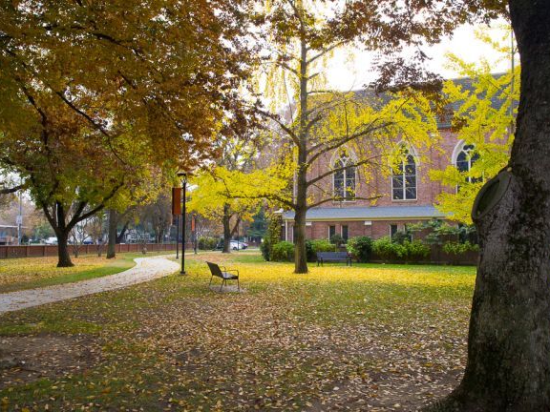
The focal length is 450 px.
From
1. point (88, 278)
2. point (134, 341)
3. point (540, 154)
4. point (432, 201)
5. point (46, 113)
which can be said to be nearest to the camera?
point (540, 154)

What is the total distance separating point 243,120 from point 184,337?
20.6 ft

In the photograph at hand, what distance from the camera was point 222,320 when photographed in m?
9.01

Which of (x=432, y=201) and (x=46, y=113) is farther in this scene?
(x=432, y=201)

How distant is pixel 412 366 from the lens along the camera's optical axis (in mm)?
5965

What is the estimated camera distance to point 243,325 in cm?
856

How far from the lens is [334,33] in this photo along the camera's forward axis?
9999 millimetres

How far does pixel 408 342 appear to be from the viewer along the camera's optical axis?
7230 mm

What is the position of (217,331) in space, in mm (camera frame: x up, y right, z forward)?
(-2264, -1042, 8067)

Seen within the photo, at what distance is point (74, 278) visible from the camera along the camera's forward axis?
1795 cm

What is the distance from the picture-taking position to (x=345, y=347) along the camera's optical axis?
22.7 ft

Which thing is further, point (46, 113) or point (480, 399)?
point (46, 113)

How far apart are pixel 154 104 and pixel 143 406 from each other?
26.2ft

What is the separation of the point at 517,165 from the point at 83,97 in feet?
44.3

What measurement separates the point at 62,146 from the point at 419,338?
17369mm

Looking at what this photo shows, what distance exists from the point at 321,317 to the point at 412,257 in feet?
66.1

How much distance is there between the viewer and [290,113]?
21.5 metres

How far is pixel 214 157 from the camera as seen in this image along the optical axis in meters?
13.3

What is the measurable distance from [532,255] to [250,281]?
1319 cm

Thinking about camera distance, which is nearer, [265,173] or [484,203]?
[484,203]

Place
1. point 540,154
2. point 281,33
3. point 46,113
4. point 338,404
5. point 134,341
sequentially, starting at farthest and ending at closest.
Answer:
1. point 46,113
2. point 281,33
3. point 134,341
4. point 338,404
5. point 540,154

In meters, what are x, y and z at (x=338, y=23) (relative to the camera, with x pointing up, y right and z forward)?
(4.03, 1.40, 9.90)

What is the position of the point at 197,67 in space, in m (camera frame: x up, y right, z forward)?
(3.11, -1.74, 10.01)
